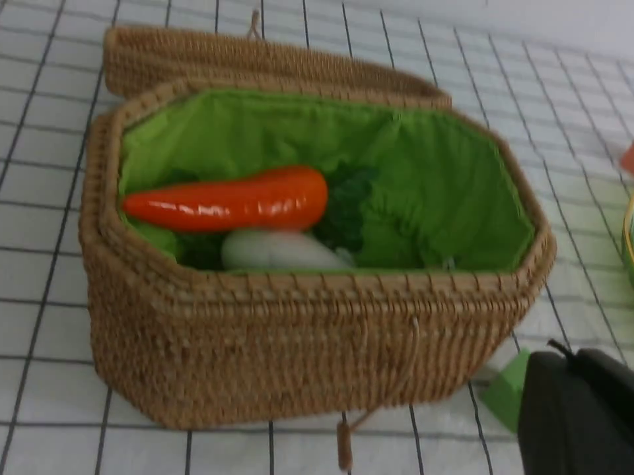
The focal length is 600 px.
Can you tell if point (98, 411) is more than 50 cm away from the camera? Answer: no
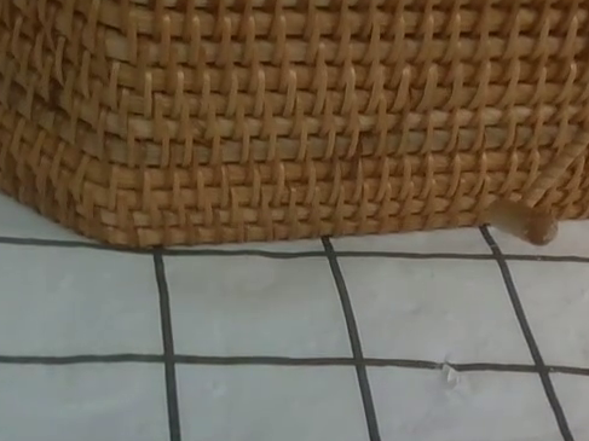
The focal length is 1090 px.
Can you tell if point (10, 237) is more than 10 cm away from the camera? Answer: yes
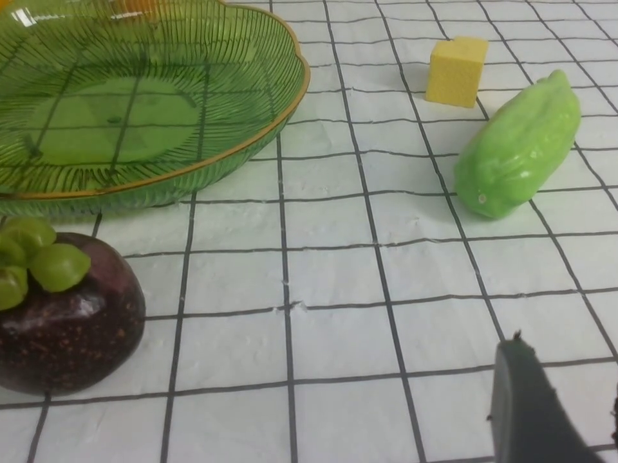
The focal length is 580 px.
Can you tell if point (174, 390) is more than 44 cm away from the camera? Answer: no
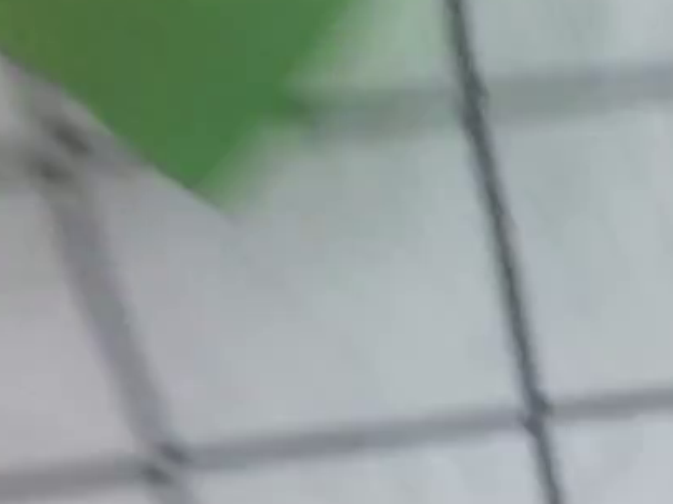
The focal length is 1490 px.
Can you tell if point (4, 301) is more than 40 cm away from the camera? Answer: no
